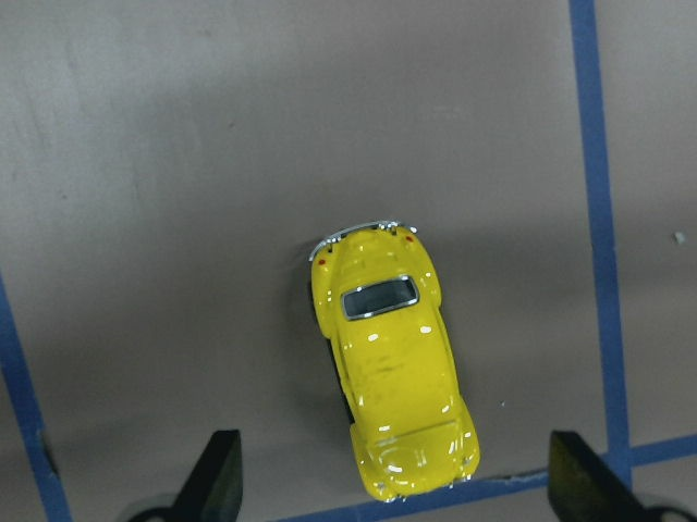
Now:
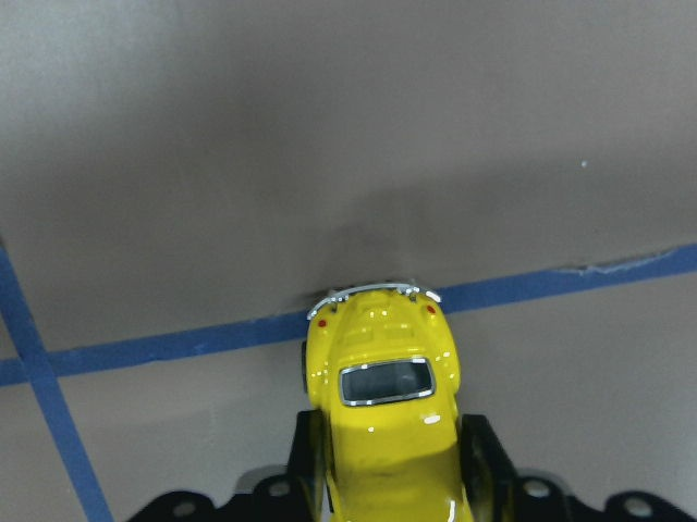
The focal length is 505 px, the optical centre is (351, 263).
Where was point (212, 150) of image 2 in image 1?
[229, 401]
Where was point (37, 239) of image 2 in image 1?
[86, 468]
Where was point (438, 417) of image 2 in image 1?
moved
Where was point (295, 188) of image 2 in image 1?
[291, 426]
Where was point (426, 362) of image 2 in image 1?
moved
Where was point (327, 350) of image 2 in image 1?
moved
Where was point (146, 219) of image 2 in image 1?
[174, 451]
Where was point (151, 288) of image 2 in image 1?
hidden
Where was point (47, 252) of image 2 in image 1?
[93, 478]
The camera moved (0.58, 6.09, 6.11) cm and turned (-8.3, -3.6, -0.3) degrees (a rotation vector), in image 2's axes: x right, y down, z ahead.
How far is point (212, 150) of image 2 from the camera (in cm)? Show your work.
In image 1: (229, 401)
Lens distortion: small
With the camera's turn undone = (229, 401) rotated by (8.3, 3.6, 0.3) degrees = (265, 323)
Shift in y = 323 - 150 = 173 px
Pixels from centre = 323 - 263 = 60 px
Depth = (focal length * move down - pixels from centre * move ahead) / shift = (505 * 6.09 - 60 * 6.11) / 173 = (3075.45 - 366.6) / 173 = 2708.85 / 173 = 15.7 cm
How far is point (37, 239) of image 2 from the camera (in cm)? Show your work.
In image 1: (86, 468)
Lens distortion: small
With the camera's turn undone = (86, 468) rotated by (8.3, 3.6, 0.3) degrees = (135, 381)
Shift in y = 381 - 239 = 142 px
Pixels from centre = 381 - 263 = 118 px
Depth = (focal length * move down - pixels from centre * move ahead) / shift = (505 * 6.09 - 118 * 6.11) / 142 = (3075.45 - 720.98) / 142 = 2354.47 / 142 = 16.6 cm
